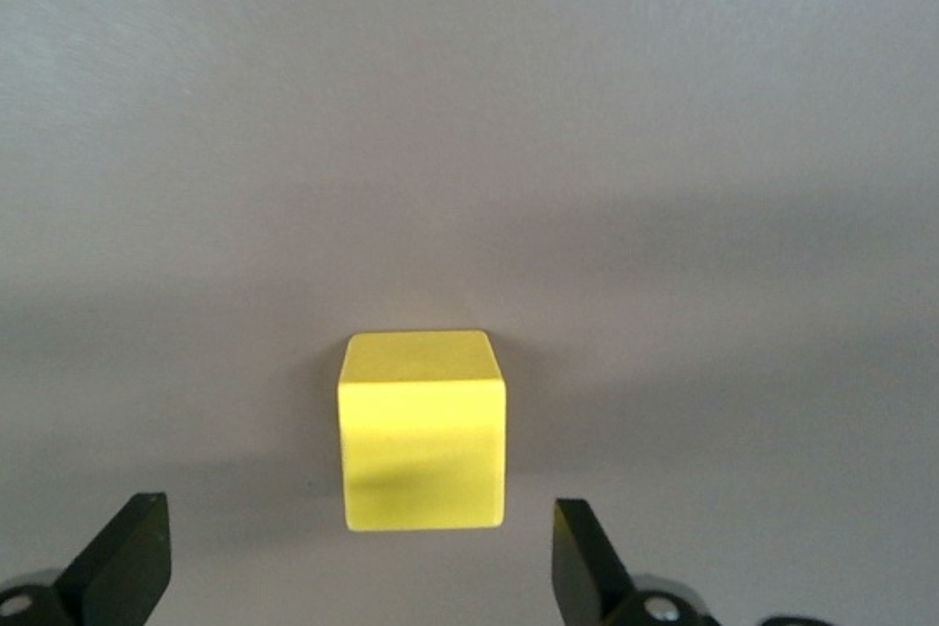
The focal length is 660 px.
Tell me how wide the yellow block is. Give it in cm. Roughly is fine. Tell me briefly. About 5 cm across.
